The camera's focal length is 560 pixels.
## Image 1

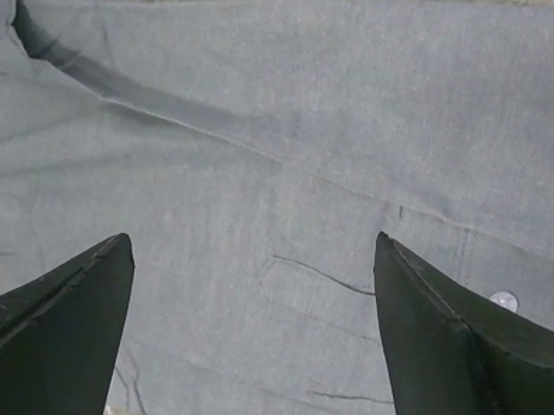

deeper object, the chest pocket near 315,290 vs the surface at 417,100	The chest pocket near 315,290
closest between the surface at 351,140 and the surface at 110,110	The surface at 351,140
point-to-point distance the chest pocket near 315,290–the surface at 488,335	22cm
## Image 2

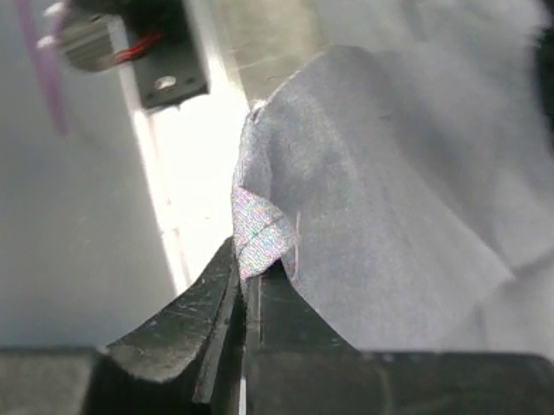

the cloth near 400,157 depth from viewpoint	43cm
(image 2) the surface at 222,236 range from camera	47cm
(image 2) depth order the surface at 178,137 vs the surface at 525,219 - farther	The surface at 178,137
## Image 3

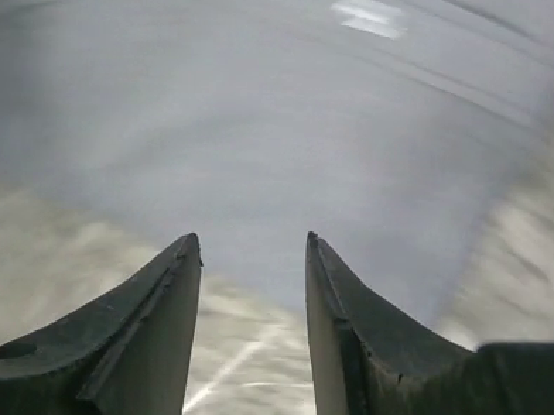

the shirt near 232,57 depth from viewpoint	26cm
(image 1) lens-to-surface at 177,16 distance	30cm
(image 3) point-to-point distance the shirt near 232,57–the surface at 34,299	19cm
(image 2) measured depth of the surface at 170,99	48cm
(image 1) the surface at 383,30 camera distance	26cm
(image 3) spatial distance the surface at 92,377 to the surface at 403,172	20cm
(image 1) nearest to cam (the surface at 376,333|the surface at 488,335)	The surface at 488,335
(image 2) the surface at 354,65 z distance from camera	45cm
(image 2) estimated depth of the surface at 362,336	42cm
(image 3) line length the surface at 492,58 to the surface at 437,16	3cm
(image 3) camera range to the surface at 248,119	26cm
